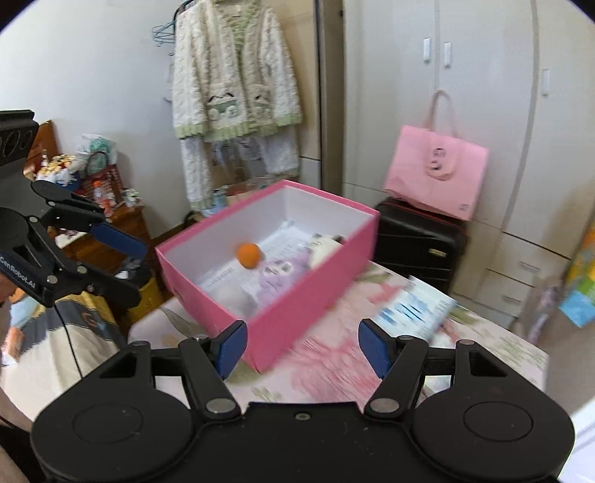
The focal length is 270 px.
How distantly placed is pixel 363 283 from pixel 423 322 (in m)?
0.15

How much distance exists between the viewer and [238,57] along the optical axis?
0.86 metres

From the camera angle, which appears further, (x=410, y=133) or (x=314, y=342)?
(x=410, y=133)

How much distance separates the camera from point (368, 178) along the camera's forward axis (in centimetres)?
108.8

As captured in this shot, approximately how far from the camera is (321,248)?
16.77 inches

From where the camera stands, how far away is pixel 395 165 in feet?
2.86

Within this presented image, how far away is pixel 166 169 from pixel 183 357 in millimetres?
1687

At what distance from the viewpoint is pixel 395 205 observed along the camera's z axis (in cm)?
94.3

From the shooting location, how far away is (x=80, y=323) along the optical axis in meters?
0.70

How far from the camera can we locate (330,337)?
1.235 ft

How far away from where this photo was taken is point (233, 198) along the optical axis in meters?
1.24

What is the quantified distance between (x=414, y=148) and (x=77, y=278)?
0.96m

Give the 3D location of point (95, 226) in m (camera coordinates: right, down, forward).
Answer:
(-0.180, -0.032, 0.190)

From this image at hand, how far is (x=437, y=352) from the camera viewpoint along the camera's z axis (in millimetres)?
88

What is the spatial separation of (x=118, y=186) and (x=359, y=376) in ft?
4.36

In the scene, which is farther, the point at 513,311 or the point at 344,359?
the point at 513,311

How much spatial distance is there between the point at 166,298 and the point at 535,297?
5.731ft

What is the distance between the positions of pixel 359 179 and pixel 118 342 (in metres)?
1.16

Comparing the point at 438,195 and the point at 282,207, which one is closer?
the point at 282,207

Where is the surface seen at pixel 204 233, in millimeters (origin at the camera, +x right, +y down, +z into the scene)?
(-155, -48, 422)

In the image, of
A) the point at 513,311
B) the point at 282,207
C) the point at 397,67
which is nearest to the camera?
the point at 282,207

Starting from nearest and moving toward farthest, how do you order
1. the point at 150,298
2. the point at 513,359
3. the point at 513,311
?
the point at 513,359
the point at 513,311
the point at 150,298

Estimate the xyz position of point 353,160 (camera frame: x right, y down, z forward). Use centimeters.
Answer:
(21.6, -42.5, 107.8)
